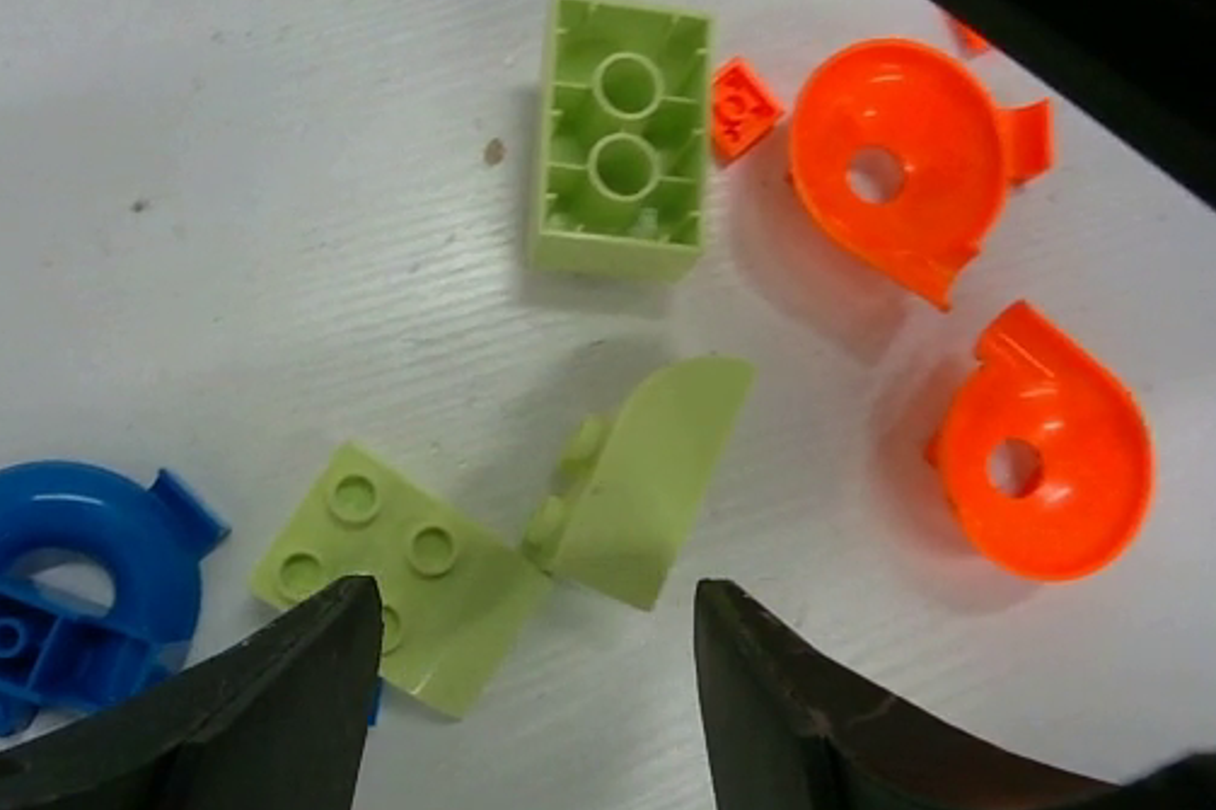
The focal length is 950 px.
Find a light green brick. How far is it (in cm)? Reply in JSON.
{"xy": [620, 151], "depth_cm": 17.7}
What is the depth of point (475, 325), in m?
0.191
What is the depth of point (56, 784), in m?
0.069
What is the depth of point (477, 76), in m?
0.195
